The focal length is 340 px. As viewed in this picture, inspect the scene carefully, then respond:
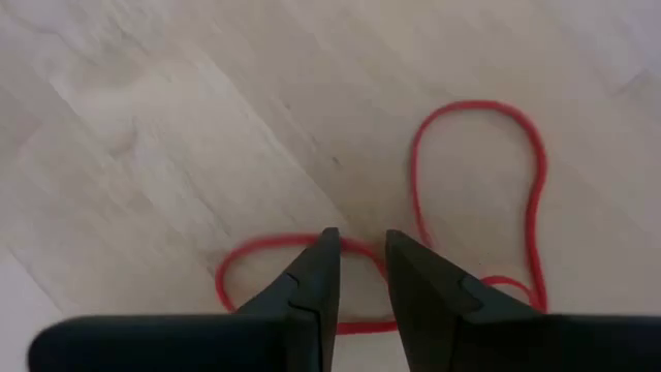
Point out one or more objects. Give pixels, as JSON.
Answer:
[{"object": "band", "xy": [355, 246]}]

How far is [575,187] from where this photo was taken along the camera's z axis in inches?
4.44

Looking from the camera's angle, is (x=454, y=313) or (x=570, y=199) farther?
(x=570, y=199)

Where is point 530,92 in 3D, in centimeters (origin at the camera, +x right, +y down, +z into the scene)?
(6.8, -3.2, 11.3)

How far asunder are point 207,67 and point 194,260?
6.5 cm

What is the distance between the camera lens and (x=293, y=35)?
0.368ft

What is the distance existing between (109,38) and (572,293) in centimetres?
17.9

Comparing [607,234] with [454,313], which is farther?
[607,234]

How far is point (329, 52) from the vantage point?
112 mm

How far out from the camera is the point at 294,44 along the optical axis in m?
0.11

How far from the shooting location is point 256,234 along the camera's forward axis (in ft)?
0.37

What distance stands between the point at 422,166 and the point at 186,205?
81 mm

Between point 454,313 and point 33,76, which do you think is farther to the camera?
point 33,76

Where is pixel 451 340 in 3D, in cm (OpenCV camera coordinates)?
(2.2, 2.8, 6.2)

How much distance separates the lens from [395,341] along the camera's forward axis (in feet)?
0.37

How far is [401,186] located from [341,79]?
4.1 centimetres

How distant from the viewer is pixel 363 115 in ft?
0.37

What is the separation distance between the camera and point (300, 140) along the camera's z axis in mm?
112
